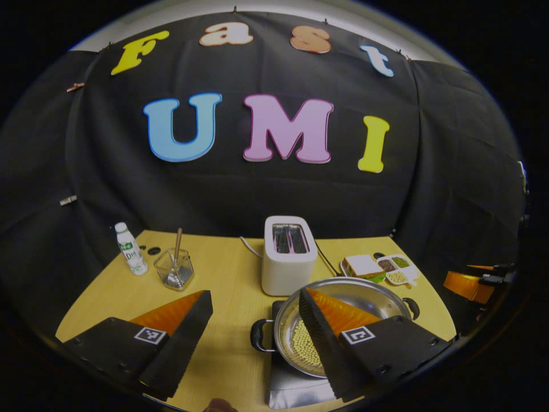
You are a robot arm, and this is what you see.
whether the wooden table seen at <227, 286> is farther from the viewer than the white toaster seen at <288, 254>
yes

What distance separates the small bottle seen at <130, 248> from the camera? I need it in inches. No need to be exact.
16

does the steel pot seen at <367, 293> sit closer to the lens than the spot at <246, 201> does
yes

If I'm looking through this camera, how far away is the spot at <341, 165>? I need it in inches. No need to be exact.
29

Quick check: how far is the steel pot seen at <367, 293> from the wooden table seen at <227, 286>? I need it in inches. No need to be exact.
15

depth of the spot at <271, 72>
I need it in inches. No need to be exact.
22

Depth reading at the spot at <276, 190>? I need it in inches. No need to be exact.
31

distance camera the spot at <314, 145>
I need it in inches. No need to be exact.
28

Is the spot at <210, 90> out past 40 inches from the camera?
no

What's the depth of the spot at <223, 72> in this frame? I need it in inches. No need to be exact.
21

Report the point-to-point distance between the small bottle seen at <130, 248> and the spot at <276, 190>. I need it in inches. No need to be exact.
24

